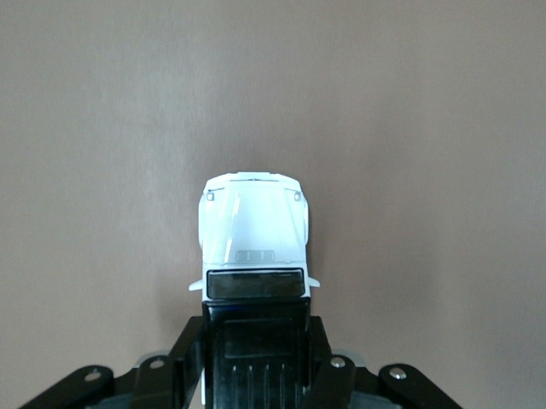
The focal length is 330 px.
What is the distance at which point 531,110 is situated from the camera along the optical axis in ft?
0.59

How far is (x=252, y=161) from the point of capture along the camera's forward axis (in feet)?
0.56

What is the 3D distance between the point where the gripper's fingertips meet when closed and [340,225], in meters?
0.07

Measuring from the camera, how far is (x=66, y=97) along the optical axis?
16.4cm

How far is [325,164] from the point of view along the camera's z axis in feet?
0.57

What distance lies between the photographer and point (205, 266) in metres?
0.14

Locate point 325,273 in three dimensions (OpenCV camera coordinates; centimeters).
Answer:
(2.7, 3.5, 17.8)

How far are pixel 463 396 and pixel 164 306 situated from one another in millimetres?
175

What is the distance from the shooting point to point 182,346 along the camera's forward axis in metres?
0.13

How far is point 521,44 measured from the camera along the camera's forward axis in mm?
179

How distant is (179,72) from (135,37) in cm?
2.8

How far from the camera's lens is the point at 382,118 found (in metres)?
0.18

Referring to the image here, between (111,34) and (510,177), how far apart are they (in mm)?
225

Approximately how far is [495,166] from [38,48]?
0.805 ft

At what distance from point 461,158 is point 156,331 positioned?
18.9 centimetres

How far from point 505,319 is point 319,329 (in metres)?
0.12

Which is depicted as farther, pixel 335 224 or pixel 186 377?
pixel 335 224

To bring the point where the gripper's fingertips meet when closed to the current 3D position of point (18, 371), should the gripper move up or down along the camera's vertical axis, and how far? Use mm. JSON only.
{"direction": "down", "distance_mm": 22}

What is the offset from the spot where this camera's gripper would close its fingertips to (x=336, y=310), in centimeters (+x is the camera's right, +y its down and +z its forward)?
(4.3, -0.7, 1.5)

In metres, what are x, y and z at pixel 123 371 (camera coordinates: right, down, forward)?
(-0.080, 0.086, 0.173)

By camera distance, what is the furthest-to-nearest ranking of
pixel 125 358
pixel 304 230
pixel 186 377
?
pixel 125 358 > pixel 304 230 > pixel 186 377

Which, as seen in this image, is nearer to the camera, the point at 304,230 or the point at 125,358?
the point at 304,230

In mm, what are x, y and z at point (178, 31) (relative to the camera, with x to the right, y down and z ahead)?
(-49, -89, 166)

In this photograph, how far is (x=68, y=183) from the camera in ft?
0.55

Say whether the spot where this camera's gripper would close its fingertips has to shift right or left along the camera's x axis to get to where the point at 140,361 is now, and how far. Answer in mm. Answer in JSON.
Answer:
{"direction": "left", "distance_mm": 39}

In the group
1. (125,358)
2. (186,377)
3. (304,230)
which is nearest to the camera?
(186,377)
